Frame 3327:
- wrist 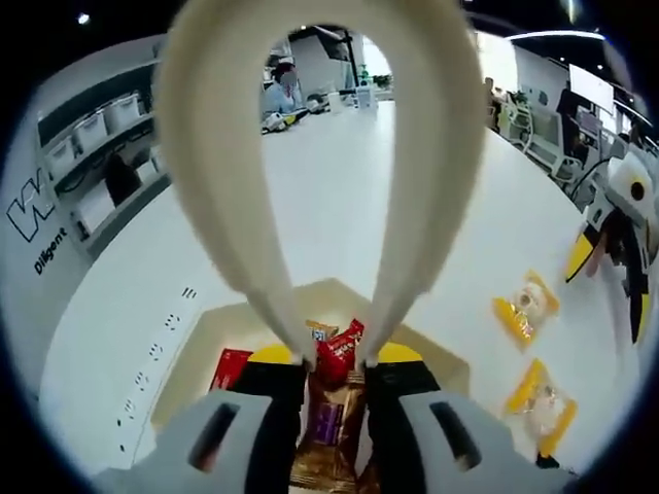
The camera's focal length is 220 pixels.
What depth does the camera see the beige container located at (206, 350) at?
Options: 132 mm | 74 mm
132 mm
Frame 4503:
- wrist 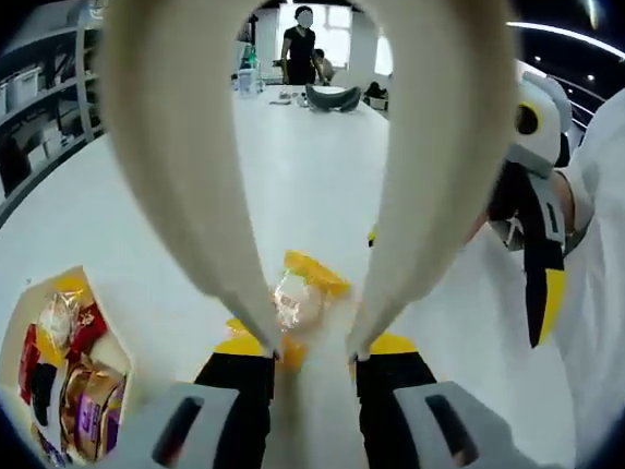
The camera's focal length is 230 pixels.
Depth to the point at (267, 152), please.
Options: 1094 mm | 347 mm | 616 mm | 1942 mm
347 mm
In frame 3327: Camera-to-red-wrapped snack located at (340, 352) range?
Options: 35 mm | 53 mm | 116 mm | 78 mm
116 mm
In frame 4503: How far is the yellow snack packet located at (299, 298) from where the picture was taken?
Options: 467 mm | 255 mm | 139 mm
139 mm
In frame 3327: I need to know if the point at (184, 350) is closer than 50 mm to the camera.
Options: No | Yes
No
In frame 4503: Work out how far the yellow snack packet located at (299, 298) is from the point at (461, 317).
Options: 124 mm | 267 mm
124 mm
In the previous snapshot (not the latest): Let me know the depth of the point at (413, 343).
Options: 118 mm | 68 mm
118 mm
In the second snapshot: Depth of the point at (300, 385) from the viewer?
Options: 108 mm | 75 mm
108 mm
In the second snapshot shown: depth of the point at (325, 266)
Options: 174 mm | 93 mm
174 mm
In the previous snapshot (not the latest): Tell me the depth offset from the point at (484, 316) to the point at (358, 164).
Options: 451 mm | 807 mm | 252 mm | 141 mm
252 mm
